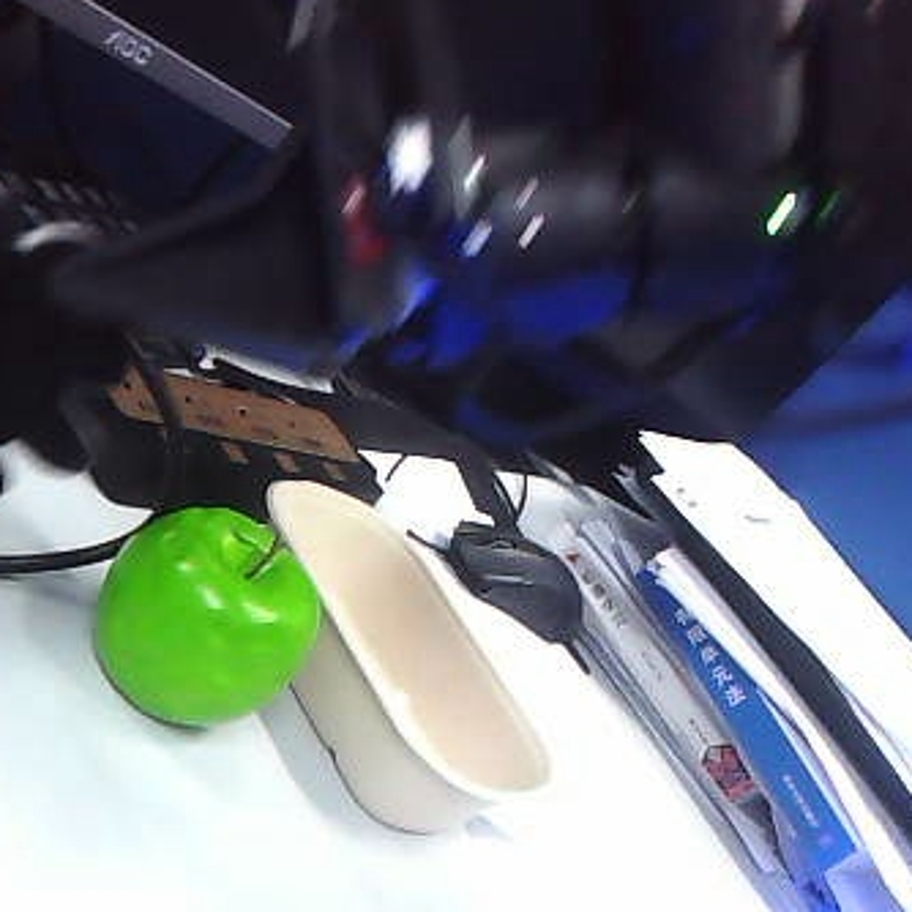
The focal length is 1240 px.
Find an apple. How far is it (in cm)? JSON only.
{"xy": [211, 613], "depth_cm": 43.7}
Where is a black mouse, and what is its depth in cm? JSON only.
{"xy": [501, 566], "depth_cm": 77.1}
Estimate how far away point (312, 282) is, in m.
0.315
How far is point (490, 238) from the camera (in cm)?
31.4
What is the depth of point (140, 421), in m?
0.563
